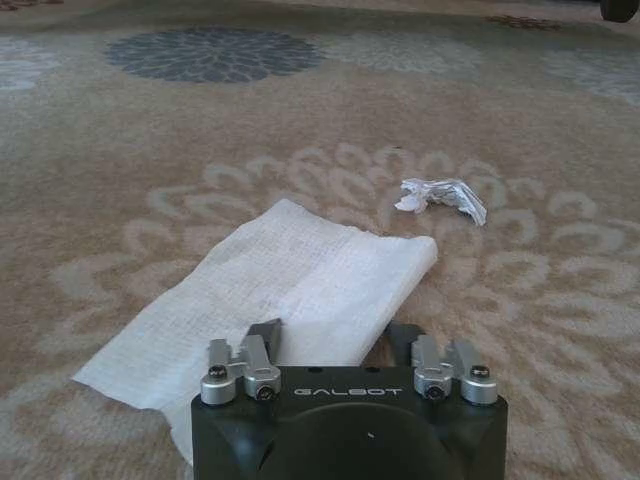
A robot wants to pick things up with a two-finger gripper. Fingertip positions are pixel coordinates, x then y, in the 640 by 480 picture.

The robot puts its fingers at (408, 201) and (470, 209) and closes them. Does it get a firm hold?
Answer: No

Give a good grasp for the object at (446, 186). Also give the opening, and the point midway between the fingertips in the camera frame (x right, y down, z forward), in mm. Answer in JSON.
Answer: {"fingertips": [[392, 195], [493, 215]], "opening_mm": 81, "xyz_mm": [103, -30, 318]}

